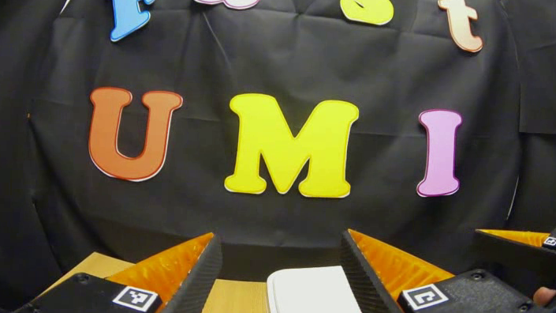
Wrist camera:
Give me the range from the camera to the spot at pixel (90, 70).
0.562 metres from the camera.
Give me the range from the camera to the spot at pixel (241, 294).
0.644 metres from the camera.
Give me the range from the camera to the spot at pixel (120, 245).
0.649 metres from the camera.
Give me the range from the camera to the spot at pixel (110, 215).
0.628 metres from the camera.
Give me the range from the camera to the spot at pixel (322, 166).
0.676 metres from the camera.
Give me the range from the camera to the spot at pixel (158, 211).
0.649 metres from the camera.
